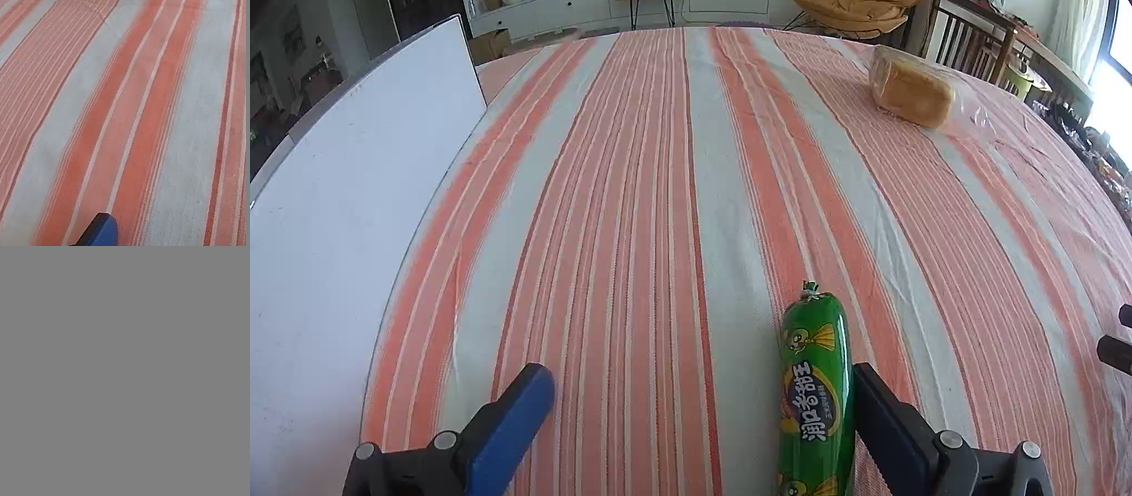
> How far do you reckon the point at (149, 205) is from the point at (166, 238)? (Unit: millimetres) Tell me briefly.
Around 18 mm, point to point.
> Looking at this photo, what's the depth of the point at (117, 134)? (Unit: millimetres) Tell me briefly.
Looks like 155 mm.
> Can you tell if the point at (114, 2) is closer to the camera than the point at (221, 103)? Reply YES or NO.
NO.
> From the camera's viewpoint, is the point at (91, 201) closer in than the point at (166, 238)? Reply YES or NO.
NO.
